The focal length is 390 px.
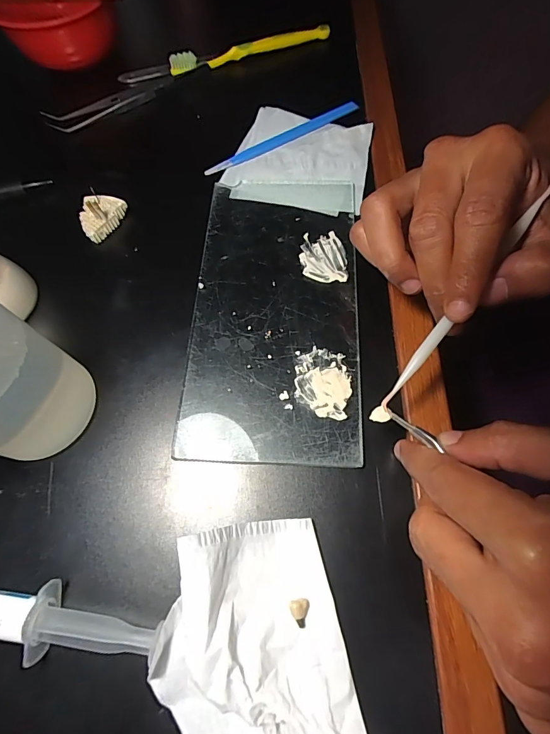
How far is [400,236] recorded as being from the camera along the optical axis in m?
0.185

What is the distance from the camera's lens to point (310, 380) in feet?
0.724

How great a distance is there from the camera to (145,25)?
0.538m

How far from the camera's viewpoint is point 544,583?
113mm

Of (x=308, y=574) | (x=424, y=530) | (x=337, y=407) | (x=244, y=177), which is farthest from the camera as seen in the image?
(x=244, y=177)

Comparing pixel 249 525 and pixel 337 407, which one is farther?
pixel 337 407

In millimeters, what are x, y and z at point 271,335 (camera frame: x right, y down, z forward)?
(-2, -20, 233)

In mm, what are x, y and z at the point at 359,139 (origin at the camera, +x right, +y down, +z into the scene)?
(65, -177, 285)

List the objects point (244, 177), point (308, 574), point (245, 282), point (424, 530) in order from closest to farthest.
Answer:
point (424, 530) → point (308, 574) → point (245, 282) → point (244, 177)

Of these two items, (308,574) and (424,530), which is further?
(308,574)

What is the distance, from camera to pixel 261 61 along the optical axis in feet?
1.129

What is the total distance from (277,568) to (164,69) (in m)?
0.408

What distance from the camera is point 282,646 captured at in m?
0.179

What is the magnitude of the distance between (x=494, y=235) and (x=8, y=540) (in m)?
0.272

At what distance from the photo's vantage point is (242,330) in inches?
9.27

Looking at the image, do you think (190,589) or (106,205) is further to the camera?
(106,205)

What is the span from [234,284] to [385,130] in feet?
0.582

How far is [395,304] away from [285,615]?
175mm

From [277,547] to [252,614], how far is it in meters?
0.028

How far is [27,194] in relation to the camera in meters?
0.285

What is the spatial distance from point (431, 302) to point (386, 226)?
0.145 feet

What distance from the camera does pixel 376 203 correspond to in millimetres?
182

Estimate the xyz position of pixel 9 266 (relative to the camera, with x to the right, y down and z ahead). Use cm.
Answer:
(-16.4, -6.3, 23.7)
